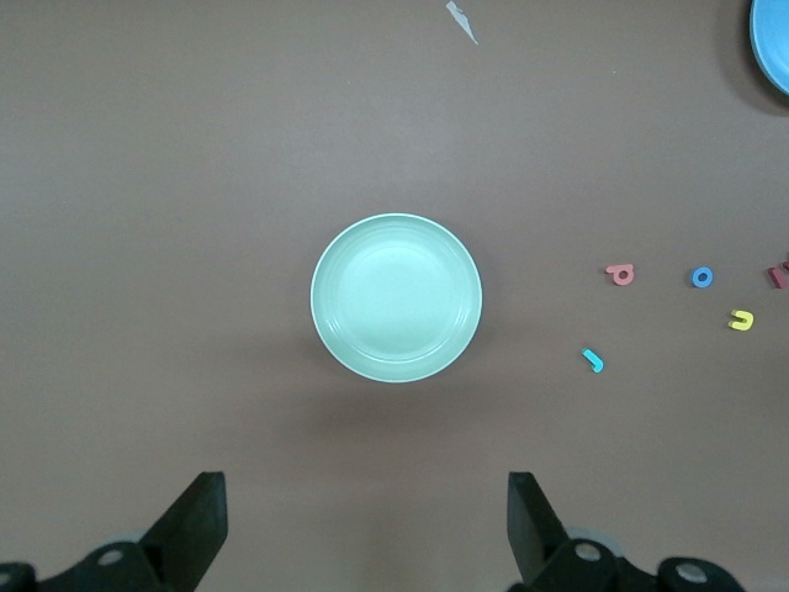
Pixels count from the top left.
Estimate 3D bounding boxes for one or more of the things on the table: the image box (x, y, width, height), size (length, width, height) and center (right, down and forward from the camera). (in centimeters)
mint green plate: [311, 213, 171, 169], [19.2, 19.2, 2.2], [0.2, 0.3, 56.6] cm

